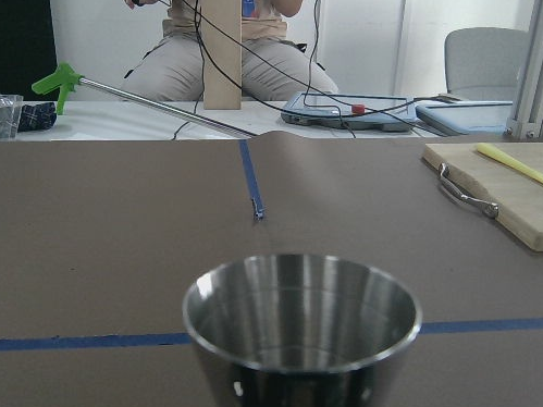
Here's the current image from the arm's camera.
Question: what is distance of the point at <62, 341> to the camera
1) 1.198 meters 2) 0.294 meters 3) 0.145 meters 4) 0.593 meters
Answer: 2) 0.294 meters

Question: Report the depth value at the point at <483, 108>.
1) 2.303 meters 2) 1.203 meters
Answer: 2) 1.203 meters

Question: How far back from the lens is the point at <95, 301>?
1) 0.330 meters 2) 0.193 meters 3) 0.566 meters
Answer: 1) 0.330 meters

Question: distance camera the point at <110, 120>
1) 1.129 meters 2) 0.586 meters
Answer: 1) 1.129 meters

